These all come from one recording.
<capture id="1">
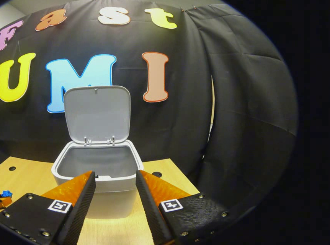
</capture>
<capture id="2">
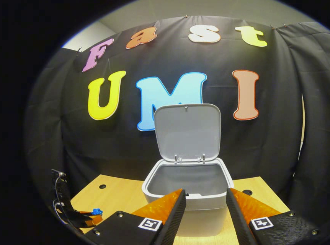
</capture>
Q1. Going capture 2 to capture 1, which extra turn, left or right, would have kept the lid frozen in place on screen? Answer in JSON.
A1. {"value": "left"}

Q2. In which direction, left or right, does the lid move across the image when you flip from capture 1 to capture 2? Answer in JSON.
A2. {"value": "right"}

